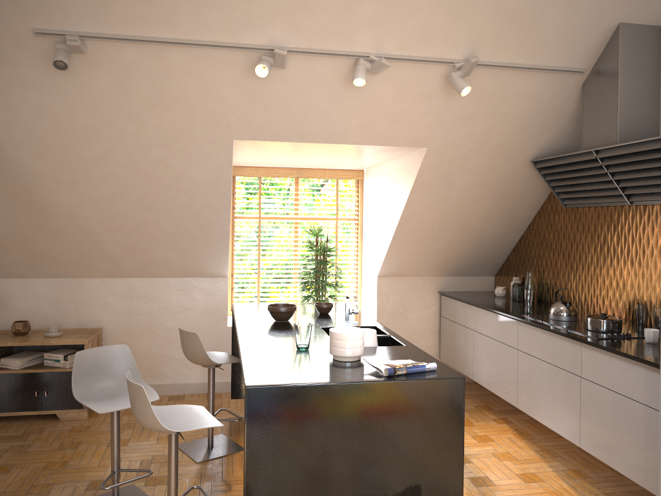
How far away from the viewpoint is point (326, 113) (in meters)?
3.97

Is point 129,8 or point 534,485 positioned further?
point 534,485

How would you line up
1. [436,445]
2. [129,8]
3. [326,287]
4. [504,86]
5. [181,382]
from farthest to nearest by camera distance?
[326,287] → [181,382] → [504,86] → [129,8] → [436,445]

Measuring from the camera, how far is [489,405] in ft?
16.7

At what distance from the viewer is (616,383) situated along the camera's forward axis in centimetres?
321

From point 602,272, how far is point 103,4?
12.5 ft

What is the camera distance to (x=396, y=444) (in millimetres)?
2557

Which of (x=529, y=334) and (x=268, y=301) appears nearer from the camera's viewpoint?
(x=529, y=334)

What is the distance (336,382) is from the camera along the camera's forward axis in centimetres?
251

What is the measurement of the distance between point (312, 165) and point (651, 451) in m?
3.88

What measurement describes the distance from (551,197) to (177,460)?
3661 millimetres

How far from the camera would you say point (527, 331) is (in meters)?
4.15

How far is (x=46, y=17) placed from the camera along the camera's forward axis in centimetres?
321

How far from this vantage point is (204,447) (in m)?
4.05

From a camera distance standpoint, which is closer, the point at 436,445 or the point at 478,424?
the point at 436,445

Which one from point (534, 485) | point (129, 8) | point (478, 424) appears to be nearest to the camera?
point (129, 8)

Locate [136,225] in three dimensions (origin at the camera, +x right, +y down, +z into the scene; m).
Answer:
(-1.58, 0.02, 4.67)

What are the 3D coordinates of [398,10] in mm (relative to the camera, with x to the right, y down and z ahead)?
(407, -1273, 3418)

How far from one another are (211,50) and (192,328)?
2.80 meters

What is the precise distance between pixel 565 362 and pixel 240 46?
2854mm

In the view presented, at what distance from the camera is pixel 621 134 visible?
366cm

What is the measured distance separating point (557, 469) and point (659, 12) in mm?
3031

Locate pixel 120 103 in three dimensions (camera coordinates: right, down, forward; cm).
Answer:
(-137, -78, 372)
